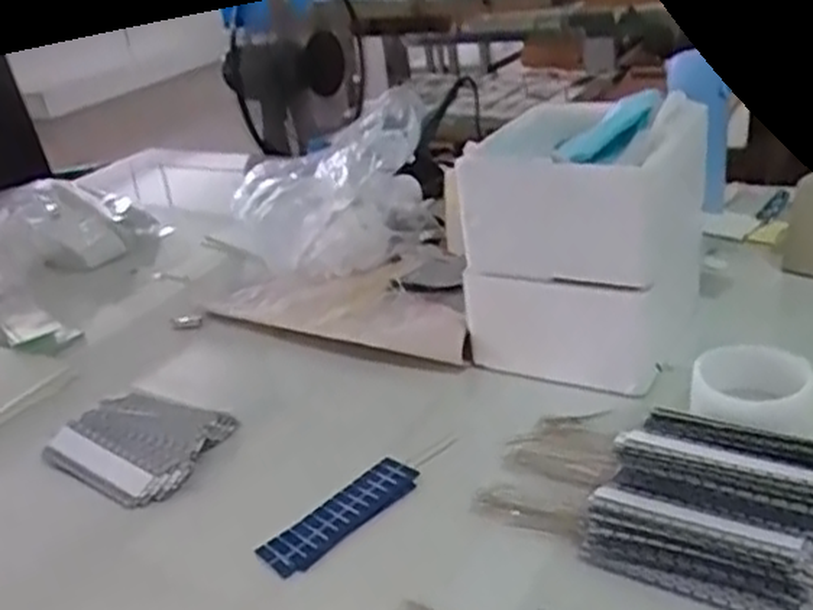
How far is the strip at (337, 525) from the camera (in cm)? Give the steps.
Edges: (270, 567), (411, 467)
True size ~ 12.9 cm
Size in pixels = sqrt((411 - 270)**2 + (567 - 467)**2) = 173 px
Focal length ~ 830 px
Depth = focal length * true size / size in pixels = 830 * 12.9 / 173 = 61.9 cm
